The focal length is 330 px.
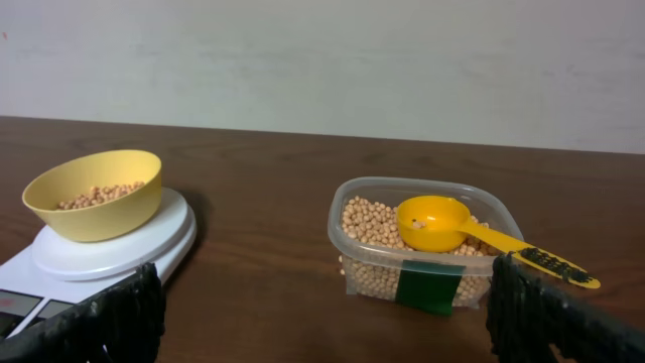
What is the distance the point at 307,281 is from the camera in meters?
0.312

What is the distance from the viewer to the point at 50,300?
0.271 meters

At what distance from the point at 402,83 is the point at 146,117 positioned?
50.1 cm

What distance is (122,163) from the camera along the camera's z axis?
1.182ft

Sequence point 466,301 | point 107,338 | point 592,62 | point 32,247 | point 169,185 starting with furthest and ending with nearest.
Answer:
point 592,62 → point 169,185 → point 32,247 → point 466,301 → point 107,338

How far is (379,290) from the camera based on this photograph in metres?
0.279

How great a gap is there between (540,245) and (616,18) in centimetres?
38.1

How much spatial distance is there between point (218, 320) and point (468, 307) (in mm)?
215

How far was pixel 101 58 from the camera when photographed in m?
0.603

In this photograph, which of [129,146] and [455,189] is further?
[129,146]

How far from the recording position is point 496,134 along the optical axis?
0.577m

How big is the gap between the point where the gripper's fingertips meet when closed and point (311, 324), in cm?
19.8

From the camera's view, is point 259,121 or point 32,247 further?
point 259,121

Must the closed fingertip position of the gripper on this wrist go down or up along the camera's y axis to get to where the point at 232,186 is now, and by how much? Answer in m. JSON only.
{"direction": "up", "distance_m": 0.026}

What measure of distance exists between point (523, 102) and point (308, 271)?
471mm

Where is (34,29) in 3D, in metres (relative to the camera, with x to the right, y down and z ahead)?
(-0.519, -0.274, 0.592)

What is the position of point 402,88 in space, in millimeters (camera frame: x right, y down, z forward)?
(142, -156, 558)

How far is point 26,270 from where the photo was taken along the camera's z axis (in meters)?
0.298

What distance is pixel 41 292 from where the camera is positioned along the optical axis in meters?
0.278

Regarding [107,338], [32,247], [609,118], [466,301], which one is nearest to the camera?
[107,338]

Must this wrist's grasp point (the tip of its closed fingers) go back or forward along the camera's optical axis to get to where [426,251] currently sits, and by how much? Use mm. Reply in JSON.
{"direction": "forward", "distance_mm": 181}

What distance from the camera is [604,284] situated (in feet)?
0.978

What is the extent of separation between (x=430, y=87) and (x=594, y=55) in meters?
0.241

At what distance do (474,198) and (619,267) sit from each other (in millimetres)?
155

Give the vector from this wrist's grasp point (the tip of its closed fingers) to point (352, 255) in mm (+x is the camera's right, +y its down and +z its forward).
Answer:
(26, 25, 162)

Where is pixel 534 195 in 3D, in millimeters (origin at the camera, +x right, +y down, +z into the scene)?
(281, 20, 424)
